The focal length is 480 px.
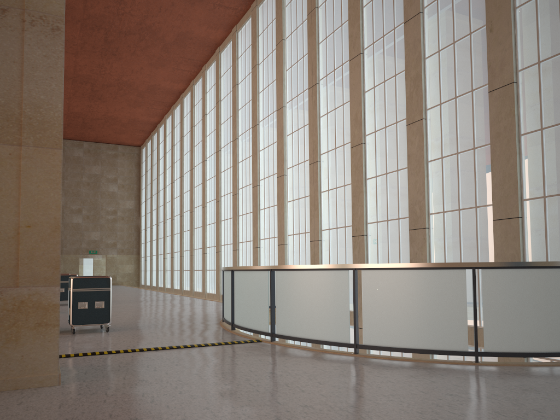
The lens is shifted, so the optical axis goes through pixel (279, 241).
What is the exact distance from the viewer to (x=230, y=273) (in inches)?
539

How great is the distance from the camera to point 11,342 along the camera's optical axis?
22.6ft

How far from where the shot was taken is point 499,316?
841cm

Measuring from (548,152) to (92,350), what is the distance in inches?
452

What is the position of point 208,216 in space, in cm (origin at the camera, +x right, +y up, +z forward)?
(-529, 188, 3584)

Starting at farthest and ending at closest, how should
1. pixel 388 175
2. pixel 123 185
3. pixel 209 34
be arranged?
pixel 123 185 > pixel 209 34 > pixel 388 175

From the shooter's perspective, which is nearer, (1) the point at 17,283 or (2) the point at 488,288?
(1) the point at 17,283

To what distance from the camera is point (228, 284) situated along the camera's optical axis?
13.9m

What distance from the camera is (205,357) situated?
30.6 feet

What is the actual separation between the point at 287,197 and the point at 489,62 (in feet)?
41.1

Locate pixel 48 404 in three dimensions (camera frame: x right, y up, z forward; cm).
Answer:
(-290, -205, 608)

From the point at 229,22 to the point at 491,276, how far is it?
89.8 feet

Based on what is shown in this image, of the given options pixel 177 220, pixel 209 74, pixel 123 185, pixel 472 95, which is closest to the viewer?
pixel 472 95

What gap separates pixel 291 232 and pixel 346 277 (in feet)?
46.9

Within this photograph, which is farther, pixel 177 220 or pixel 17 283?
pixel 177 220

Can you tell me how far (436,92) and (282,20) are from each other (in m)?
12.7

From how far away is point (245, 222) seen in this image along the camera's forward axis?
96.2 ft

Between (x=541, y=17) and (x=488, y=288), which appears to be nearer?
(x=488, y=288)

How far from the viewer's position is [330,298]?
9849 mm

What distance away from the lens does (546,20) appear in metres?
11.9

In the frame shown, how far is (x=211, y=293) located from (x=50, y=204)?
27886 millimetres

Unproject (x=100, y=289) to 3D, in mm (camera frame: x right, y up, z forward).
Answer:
(-4904, -1295, 13250)

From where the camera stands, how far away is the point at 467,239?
13.9 metres
